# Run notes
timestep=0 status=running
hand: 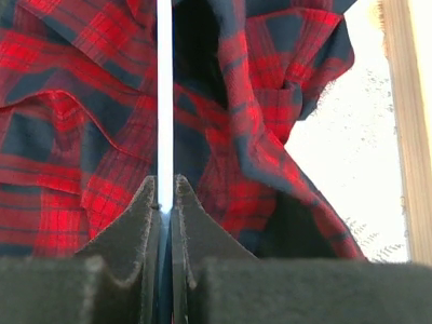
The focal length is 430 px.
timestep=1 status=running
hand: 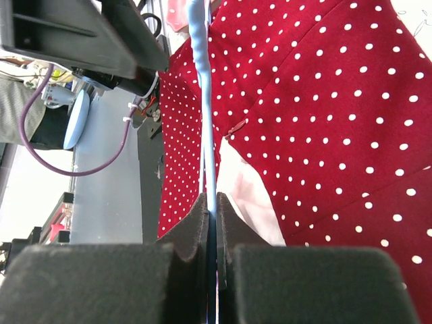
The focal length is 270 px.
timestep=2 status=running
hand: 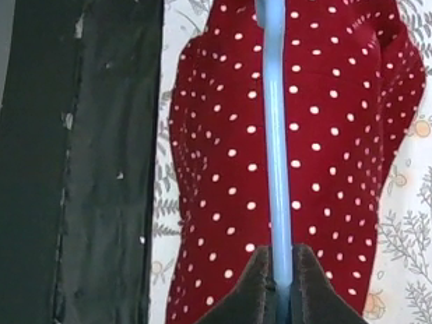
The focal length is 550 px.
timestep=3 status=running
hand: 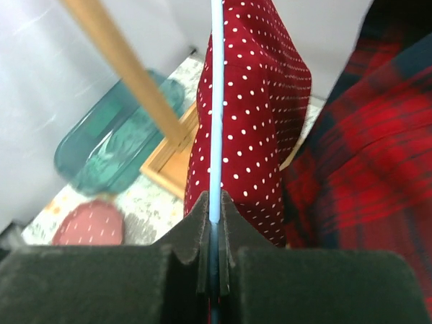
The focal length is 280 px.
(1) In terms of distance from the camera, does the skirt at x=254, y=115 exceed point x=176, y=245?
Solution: Yes.
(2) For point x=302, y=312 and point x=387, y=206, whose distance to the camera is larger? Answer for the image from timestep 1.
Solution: Point x=387, y=206 is farther.
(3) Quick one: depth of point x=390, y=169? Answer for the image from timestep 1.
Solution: 0.117 m, roughly.
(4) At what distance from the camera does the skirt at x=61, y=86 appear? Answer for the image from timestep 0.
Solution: Roughly 0.335 m.
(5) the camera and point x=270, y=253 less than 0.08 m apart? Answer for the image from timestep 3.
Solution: Yes.
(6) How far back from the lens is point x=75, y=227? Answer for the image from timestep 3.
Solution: It's about 0.700 m away.
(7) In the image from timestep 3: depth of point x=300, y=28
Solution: Close to 0.590 m.
